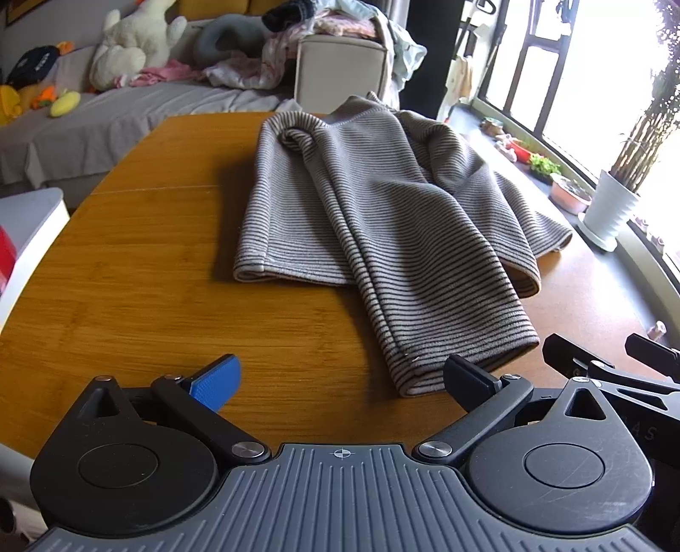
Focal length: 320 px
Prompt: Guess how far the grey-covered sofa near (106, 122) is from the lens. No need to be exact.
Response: Its depth is about 29 in.

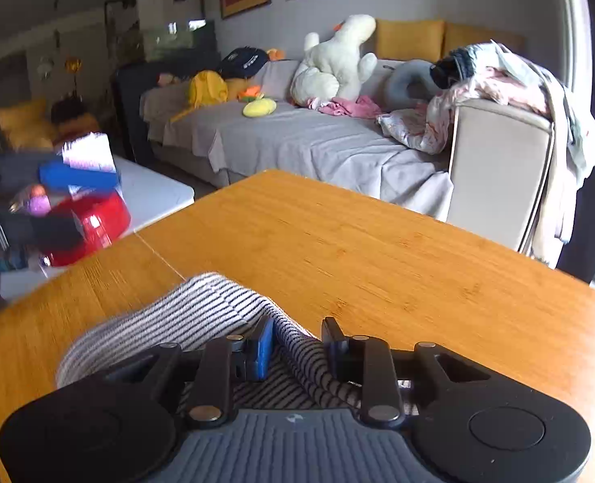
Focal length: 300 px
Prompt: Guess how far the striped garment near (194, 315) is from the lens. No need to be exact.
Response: Its depth is about 6 in.

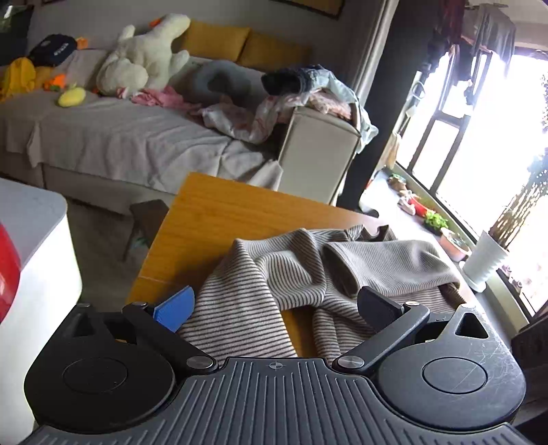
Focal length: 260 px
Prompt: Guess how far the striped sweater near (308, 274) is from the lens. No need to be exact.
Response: Its depth is about 11 in.

